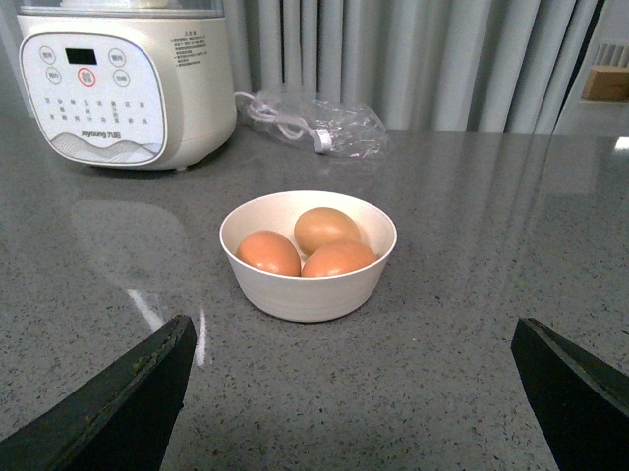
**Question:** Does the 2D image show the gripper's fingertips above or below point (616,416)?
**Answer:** above

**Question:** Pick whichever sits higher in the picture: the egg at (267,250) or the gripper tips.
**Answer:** the egg at (267,250)

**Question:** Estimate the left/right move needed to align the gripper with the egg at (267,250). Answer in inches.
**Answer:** 1.5 to the left

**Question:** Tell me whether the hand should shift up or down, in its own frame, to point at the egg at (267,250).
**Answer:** down

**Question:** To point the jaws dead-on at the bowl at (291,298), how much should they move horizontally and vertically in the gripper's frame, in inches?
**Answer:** 0.9 to the left / 3.1 down

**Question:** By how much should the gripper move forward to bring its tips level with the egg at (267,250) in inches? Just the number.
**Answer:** 5.5

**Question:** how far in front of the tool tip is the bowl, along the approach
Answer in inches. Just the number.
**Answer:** 4.3

